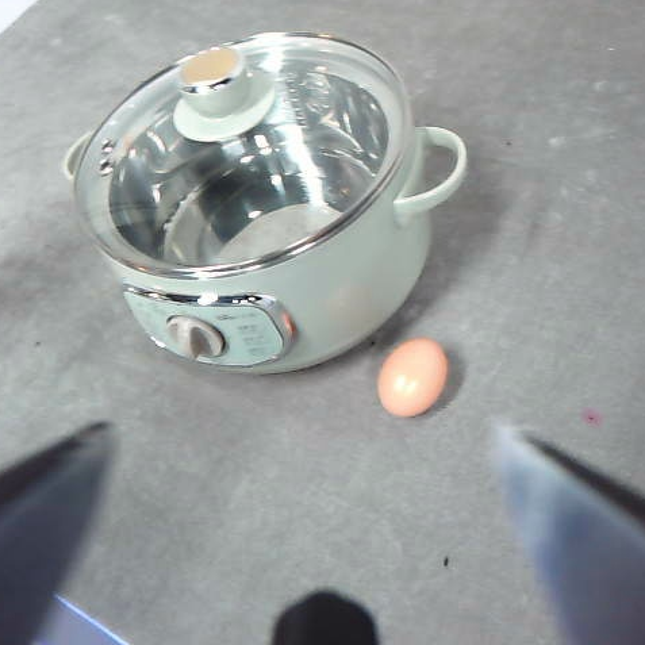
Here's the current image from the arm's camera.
Question: Looking from the camera, should the label 'the egg at (413, 375) is on the right of the lid at (196, 137)' be rejected?
Answer: no

Question: If both sat the same distance from one lamp, which of the egg at (413, 375) or the lid at (196, 137) would cast the smaller shadow?
Answer: the egg

Question: Loading items starting from the right side of the image, is the egg at (413, 375) loaded before or after the lid at (196, 137)?
Answer: before

Question: If a gripper carried one of them right in front of its camera, which would leave less of the scene visible, the egg at (413, 375) or the lid at (196, 137)?
Answer: the lid

